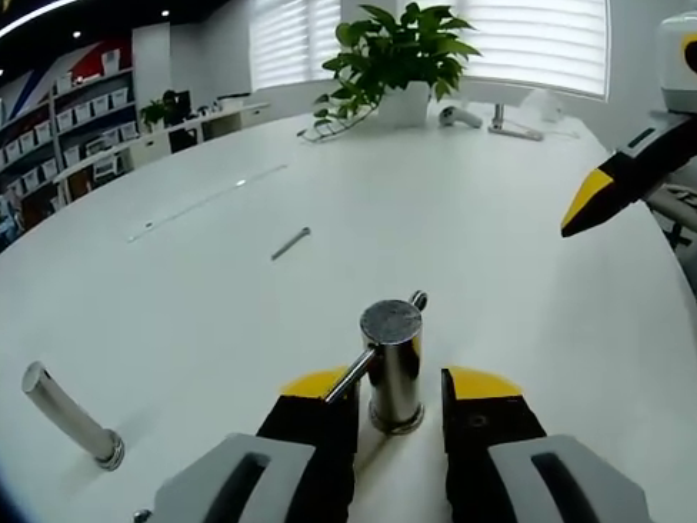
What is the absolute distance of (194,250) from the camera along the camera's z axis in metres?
0.279

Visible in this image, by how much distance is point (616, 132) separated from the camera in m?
1.383

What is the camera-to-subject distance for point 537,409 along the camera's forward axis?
0.113 m

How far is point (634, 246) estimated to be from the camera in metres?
0.203

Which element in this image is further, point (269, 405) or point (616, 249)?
point (616, 249)

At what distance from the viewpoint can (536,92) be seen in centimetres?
99.5

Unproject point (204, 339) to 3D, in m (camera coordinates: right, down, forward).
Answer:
(-0.095, 0.052, 0.179)

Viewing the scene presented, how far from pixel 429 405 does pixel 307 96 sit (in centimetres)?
359.1

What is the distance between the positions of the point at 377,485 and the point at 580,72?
2499mm

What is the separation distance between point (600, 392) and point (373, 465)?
0.121 meters

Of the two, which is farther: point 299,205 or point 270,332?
point 299,205

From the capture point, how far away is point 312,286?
218 millimetres

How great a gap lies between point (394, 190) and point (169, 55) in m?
5.672

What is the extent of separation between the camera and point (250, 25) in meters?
3.141

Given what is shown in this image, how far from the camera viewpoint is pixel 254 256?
10.18 inches

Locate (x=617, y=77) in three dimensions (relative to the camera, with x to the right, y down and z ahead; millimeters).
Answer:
(1836, -1277, 1176)

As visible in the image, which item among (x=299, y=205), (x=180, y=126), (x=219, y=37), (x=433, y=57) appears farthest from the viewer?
(x=219, y=37)

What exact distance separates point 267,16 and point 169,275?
4232mm

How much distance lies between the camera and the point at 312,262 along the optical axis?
0.243 metres

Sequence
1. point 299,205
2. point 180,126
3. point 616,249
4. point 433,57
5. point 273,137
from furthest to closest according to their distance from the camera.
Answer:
point 180,126 → point 273,137 → point 433,57 → point 299,205 → point 616,249

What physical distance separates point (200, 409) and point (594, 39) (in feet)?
8.574

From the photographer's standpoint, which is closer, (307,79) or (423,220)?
(423,220)

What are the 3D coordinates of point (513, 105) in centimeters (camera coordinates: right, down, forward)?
(120.7, -117.3, 180.4)
